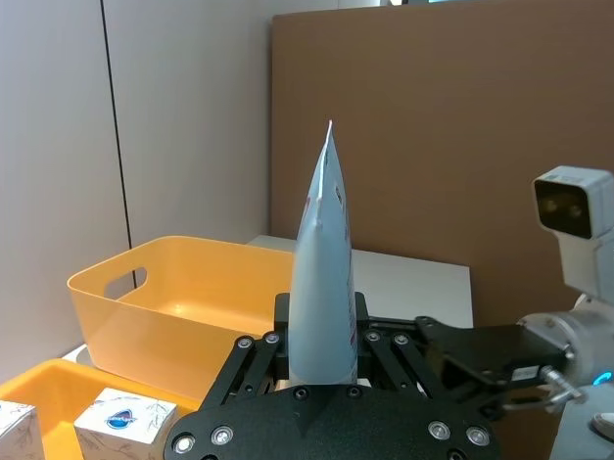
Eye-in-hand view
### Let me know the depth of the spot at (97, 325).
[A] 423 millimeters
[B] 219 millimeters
A

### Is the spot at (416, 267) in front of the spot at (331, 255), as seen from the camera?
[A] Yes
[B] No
B

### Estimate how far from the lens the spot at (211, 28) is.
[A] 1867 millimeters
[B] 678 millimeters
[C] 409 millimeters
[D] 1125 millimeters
B

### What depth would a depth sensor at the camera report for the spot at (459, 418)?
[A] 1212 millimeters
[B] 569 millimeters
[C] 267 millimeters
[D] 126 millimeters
D

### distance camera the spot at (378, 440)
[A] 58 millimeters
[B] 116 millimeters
B

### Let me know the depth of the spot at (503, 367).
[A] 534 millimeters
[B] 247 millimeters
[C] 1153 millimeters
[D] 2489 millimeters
B

